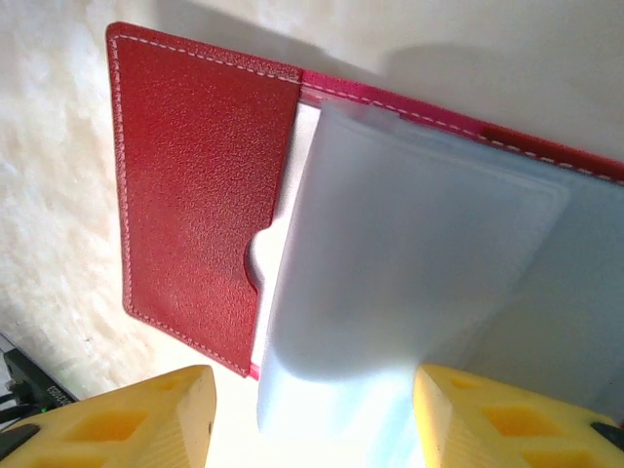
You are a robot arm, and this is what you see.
proximity winner the surface at (93,269) vs the open red card holder at (196,176): The open red card holder at (196,176).
Euclidean the surface at (550,369)–the open red card holder at (196,176): 10.4 cm.
greater camera distance (the surface at (343,268), the surface at (54,136)): The surface at (54,136).
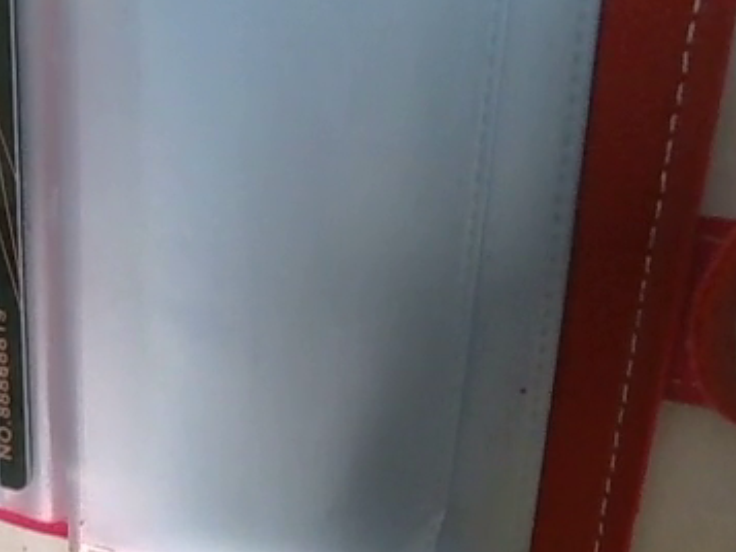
Euclidean the surface at (46,97)–the surface at (390,330): 6.3 cm.
greater camera distance (the surface at (46,97), the surface at (565,112)): The surface at (46,97).
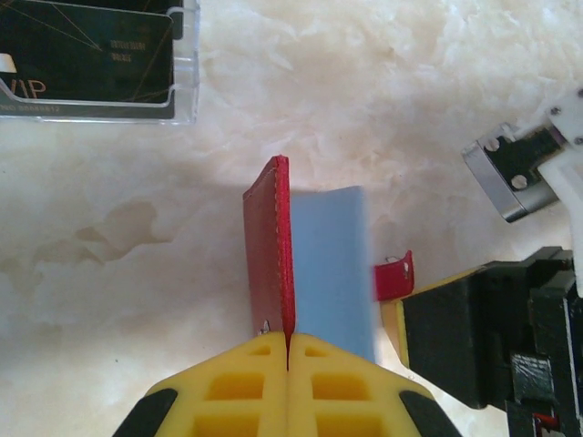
Euclidean the surface at (385,188)–the surface at (497,136): 9.1 cm.
greater camera distance (the surface at (497,136), the surface at (147,172)): The surface at (147,172).
